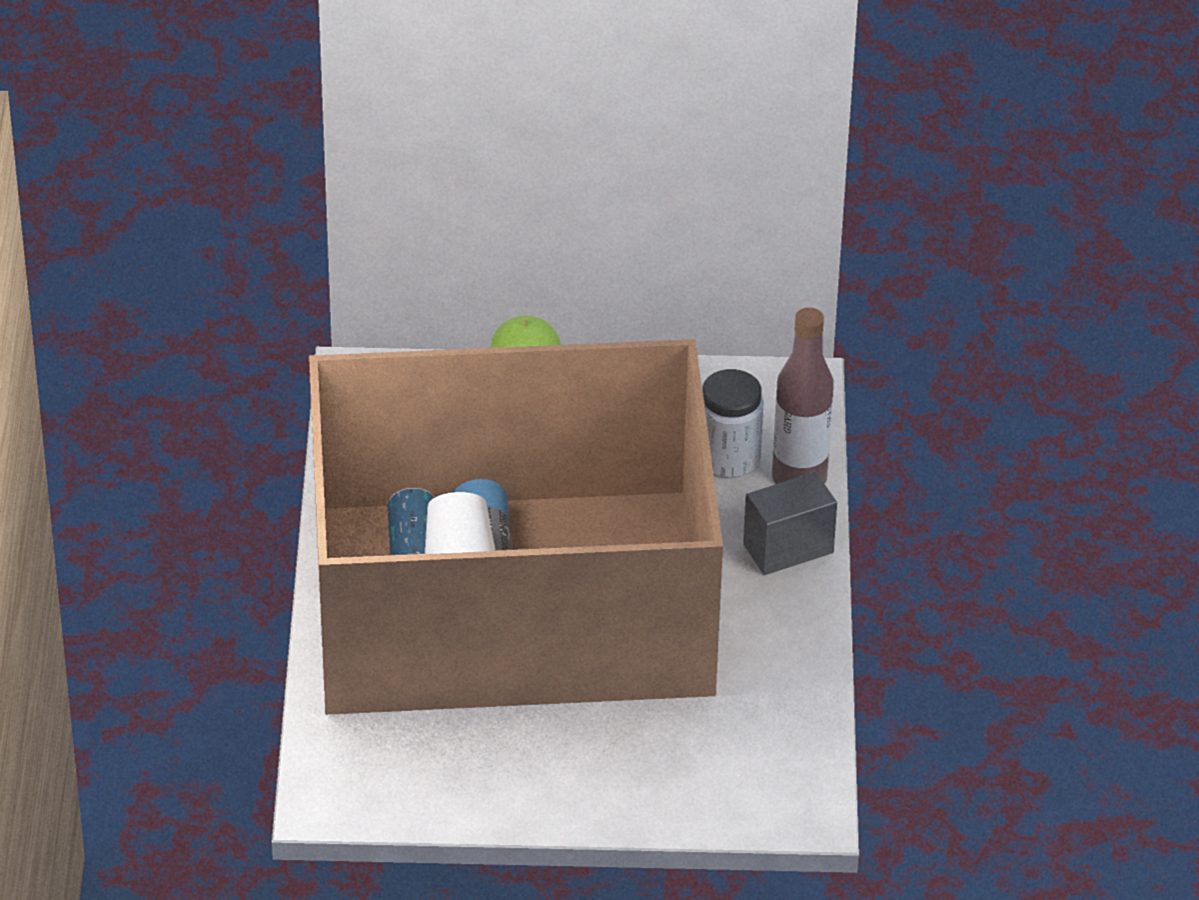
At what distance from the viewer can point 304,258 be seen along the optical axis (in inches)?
254.35

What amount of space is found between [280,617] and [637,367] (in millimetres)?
1344

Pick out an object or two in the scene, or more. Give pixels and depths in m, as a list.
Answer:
- jar [733,421]: 4.831 m
- block [789,523]: 4.750 m

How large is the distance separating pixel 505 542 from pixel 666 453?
211mm

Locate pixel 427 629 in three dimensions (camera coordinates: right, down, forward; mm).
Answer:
(-173, 180, 4564)

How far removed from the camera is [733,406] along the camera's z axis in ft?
15.82

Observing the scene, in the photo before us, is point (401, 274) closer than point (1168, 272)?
Yes

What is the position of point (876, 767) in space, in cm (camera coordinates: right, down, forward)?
(35.2, 40.3, 579.2)

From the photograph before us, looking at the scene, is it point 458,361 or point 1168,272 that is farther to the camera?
point 1168,272

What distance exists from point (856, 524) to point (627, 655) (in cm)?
152.3

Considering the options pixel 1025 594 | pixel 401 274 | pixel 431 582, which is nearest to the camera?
pixel 431 582

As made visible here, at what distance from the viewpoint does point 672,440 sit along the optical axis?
481.5 cm

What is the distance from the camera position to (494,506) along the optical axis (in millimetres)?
4773

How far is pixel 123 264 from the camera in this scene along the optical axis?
253.79 inches

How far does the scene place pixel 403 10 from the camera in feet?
16.77

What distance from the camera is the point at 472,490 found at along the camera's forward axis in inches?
188.46

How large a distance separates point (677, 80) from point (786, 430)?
0.55 metres

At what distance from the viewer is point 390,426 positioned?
4.77 metres
